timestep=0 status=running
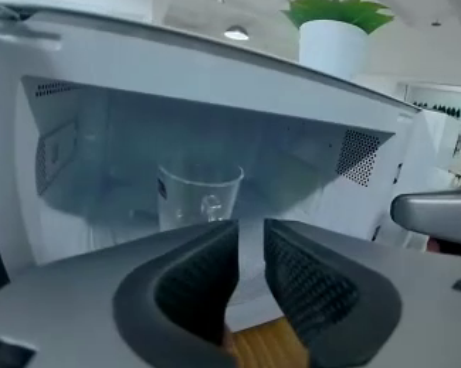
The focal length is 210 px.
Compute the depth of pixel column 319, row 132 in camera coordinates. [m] 0.286
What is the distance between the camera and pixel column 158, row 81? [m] 0.096
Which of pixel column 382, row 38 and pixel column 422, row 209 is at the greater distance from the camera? pixel column 382, row 38
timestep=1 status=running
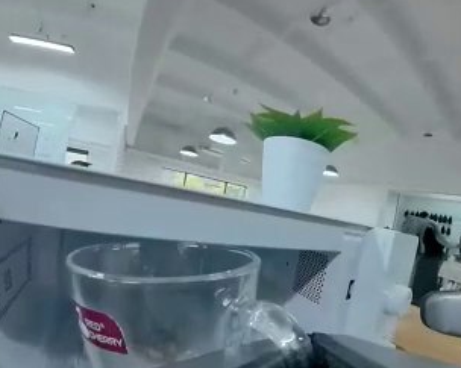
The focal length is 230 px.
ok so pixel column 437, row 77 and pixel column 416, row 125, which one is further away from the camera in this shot pixel column 416, row 125
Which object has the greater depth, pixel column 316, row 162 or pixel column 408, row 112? pixel column 408, row 112
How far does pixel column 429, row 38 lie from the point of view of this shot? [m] 2.289
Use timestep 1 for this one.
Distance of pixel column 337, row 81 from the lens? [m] 4.361
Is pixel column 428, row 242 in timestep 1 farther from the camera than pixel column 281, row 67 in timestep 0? yes
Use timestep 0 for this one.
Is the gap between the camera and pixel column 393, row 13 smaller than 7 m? yes
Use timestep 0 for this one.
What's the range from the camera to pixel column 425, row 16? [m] 2.900
